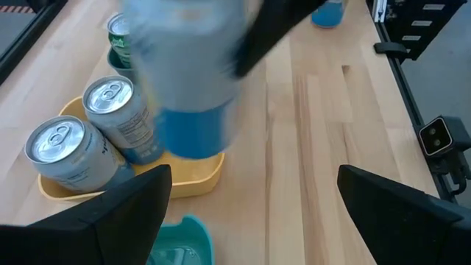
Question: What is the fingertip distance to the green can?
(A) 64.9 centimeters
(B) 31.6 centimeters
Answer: (B)

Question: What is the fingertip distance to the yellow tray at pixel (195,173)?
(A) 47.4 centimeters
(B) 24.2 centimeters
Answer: (B)

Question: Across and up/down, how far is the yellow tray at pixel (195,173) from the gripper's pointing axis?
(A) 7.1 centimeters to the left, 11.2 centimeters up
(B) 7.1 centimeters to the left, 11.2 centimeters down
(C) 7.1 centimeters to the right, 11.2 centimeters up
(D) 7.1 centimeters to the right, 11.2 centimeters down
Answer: (B)

